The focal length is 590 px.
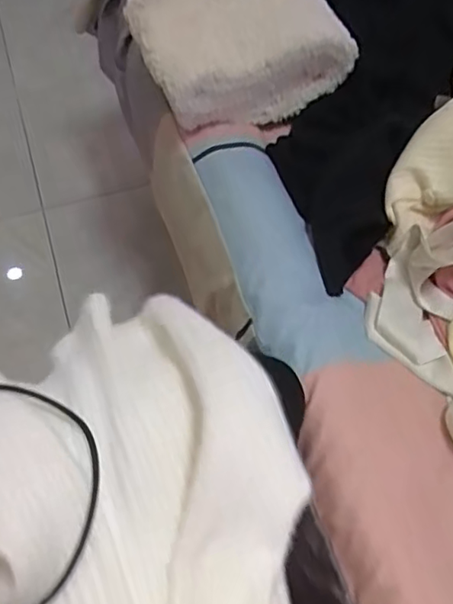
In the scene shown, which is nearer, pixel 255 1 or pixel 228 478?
pixel 228 478

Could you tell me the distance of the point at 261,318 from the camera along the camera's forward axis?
621 millimetres

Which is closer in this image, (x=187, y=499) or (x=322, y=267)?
(x=187, y=499)

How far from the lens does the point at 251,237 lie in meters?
0.648

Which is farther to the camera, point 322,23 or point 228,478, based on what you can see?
point 322,23

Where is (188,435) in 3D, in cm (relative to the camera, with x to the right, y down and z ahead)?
(-2.7, 9.6, 42.1)

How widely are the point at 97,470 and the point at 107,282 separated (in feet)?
2.676

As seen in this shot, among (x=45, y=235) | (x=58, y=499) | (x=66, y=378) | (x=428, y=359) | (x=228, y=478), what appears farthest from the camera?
(x=45, y=235)

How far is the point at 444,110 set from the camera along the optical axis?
62.9 cm

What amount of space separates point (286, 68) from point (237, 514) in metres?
0.485

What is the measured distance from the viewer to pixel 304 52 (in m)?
0.666

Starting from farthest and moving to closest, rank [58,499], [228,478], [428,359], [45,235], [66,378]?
1. [45,235]
2. [428,359]
3. [66,378]
4. [228,478]
5. [58,499]

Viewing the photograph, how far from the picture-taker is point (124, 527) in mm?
388

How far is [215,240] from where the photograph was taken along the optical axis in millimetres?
683

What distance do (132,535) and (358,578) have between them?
0.227 m

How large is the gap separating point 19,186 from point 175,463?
0.878 meters

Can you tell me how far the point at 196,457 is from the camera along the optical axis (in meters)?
0.418

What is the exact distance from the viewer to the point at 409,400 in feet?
1.845

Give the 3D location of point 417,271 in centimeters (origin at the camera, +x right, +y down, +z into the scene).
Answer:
(20.3, -3.2, 64.0)

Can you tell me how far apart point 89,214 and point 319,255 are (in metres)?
0.641

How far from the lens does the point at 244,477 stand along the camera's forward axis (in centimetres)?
42.6

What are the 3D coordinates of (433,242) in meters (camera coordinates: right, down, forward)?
(0.216, -0.061, 0.630)

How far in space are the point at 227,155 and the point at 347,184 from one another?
14.3 cm
